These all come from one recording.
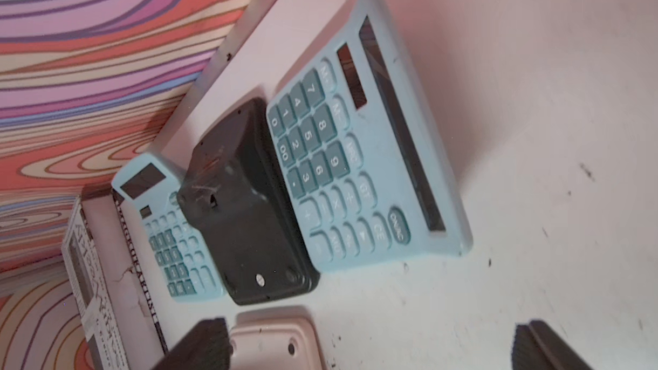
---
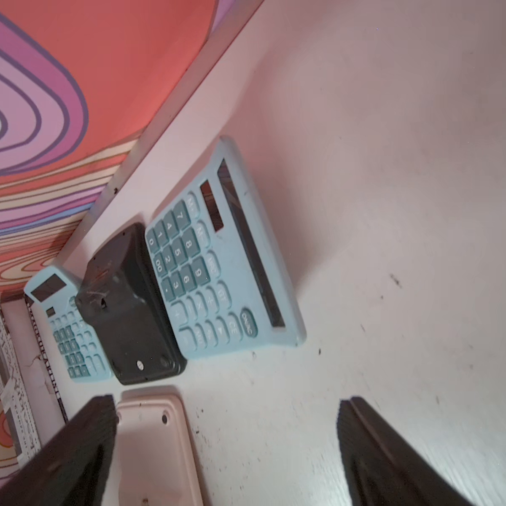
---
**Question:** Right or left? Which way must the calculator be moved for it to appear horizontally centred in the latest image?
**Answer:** Right.

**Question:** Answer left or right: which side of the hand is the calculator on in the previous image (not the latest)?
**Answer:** Left.

